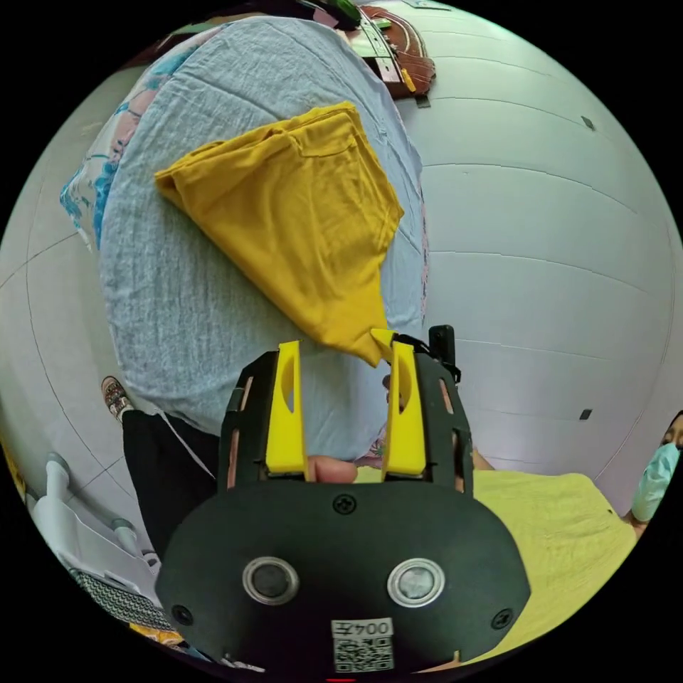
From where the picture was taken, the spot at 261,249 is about 0.144 m away.
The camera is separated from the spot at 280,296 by 0.169 m.
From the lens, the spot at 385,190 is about 0.340 m away.
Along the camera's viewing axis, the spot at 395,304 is 0.521 m out.
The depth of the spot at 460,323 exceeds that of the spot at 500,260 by 0.286 m.
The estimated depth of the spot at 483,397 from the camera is 1.320 m.
